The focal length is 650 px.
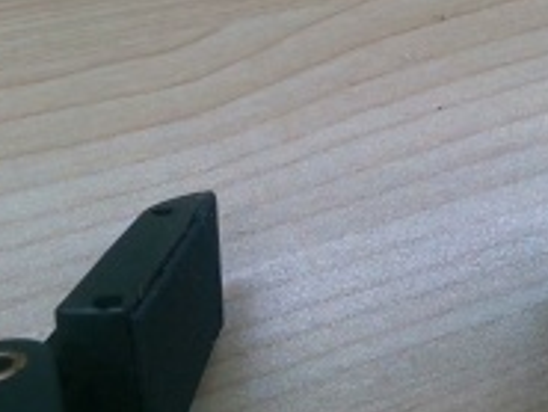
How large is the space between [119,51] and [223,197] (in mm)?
44

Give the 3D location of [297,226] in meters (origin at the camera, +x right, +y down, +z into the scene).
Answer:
(0.005, 0.004, 0.119)

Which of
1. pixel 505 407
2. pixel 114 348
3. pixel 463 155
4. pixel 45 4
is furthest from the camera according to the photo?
pixel 45 4

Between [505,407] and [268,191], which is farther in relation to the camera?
[268,191]

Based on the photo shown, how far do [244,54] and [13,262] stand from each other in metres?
0.061

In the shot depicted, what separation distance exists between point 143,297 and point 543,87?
3.85 inches

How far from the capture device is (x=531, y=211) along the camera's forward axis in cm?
11.5

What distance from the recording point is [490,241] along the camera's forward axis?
113 millimetres

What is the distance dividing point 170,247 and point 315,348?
3.9 cm

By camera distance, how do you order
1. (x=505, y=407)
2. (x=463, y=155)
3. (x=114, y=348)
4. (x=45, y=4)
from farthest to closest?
(x=45, y=4) → (x=463, y=155) → (x=505, y=407) → (x=114, y=348)

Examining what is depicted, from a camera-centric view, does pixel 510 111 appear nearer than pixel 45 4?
Yes

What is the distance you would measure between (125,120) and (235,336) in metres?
0.051

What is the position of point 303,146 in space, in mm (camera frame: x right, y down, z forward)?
(6, -12, 127)

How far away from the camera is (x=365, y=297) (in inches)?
4.36

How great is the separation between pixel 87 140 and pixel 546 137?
9.1 cm

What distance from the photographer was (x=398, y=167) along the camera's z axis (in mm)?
123

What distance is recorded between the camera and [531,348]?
0.104m

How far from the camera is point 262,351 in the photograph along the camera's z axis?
0.108 meters

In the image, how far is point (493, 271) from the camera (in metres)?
0.111

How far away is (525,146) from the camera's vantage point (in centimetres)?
12.2

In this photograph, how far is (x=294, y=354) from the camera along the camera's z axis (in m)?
0.107

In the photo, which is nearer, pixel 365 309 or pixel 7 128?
pixel 365 309

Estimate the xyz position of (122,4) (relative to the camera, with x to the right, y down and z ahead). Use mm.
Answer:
(-33, -45, 149)
